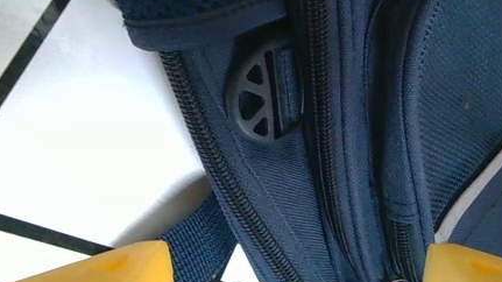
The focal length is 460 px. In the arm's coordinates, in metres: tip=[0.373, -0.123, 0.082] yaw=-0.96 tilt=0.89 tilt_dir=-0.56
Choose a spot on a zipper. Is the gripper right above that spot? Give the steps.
Zipper: at (228, 189)
Spot straight below the gripper: (121, 184)
Gap right in the image ≈ 0.014 m
Gap up in the image ≈ 0.002 m
Image right, in the arm's axes = (cos(yaw), sin(yaw)) = (cos(-0.96), sin(-0.96)) = (0.574, -0.819)
Image up, in the arm's axes = (-sin(yaw), cos(yaw)) = (0.819, 0.574)
Move = gap right · image right + gap up · image up = 0.014 · (0.574, -0.819) + 0.002 · (0.819, 0.574) = (0.010, -0.010) m
Target = tip + move = (0.373, -0.123) + (0.010, -0.010) = (0.383, -0.133) m
Distance to move = √(0.010² + (-0.010)²) = 0.014 m
Lined up (within 0.02 m)? 0.014 < 0.02, so yes
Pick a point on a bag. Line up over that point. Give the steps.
Bag: at (459, 2)
Spot straight below the gripper: (121, 184)
Gap right in the image ≈ 0.099 m
Gap up in the image ≈ 0.055 m
Image right, in the arm's axes = (cos(yaw), sin(yaw)) = (cos(-0.96), sin(-0.96)) = (0.574, -0.819)
Image up, in the arm's axes = (-sin(yaw), cos(yaw)) = (0.819, 0.574)
Move = gap right · image right + gap up · image up = 0.099 · (0.574, -0.819) + 0.055 · (0.819, 0.574) = (0.102, -0.050) m
Target = tip + move = (0.373, -0.123) + (0.102, -0.050) = (0.475, -0.173) m
Distance to move = √(0.102² + (-0.050)²) = 0.114 m
Lined up before the move (within 0.02 m)? 0.114 ≥ 0.02, so no
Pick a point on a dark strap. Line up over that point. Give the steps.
Dark strap: at (203, 241)
Spot straight below the gripper: (121, 184)
Gap right in the image ≈ 0.025 m
Gap up in the image ≈ -0.026 m
Image right, in the arm's axes = (cos(yaw), sin(yaw)) = (cos(-0.96), sin(-0.96)) = (0.574, -0.819)
Image up, in the arm's axes = (-sin(yaw), cos(yaw)) = (0.819, 0.574)
Move = gap right · image right + gap up · image up = 0.025 · (0.574, -0.819) + (-0.026) · (0.819, 0.574) = (-0.007, -0.035) m
Target = tip + move = (0.373, -0.123) + (-0.007, -0.035) = (0.366, -0.158) m
Distance to move = √((-0.007)² + (-0.035)²) = 0.036 m
Lined up before the move (within 0.02 m)? 0.036 ≥ 0.02, so no
